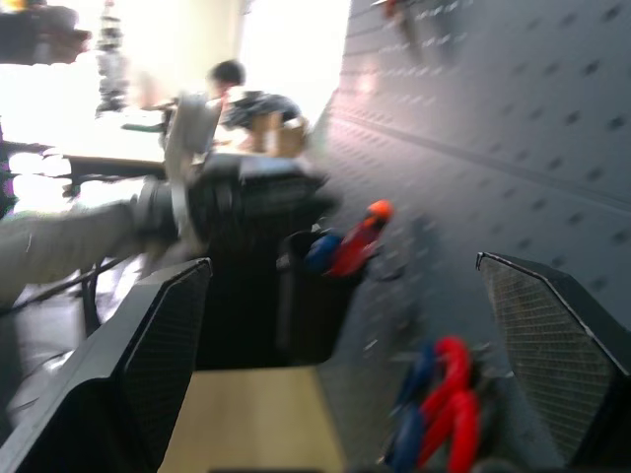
Q: What is the direct line distance between the spot at pixel 413,325 and the spot at pixel 438,315, in mm? Number only.
A: 42
Q: What's the camera depth reading for the spot at pixel 438,315, in mm? Number only.
A: 337
Q: From the camera's point of view, which is nearer: the spot at pixel 413,325 or the spot at pixel 341,396?
A: spot at pixel 413,325
Q: How much distance separates the camera from the spot at pixel 488,36, in mm? Number only.
A: 294
Q: How far is the spot at pixel 502,276 from me, looking through this camera, in mm? Number only.
A: 95
Q: Is the spot at pixel 627,35 located more distant from the camera compared to the spot at pixel 111,431? Yes or no?
A: yes
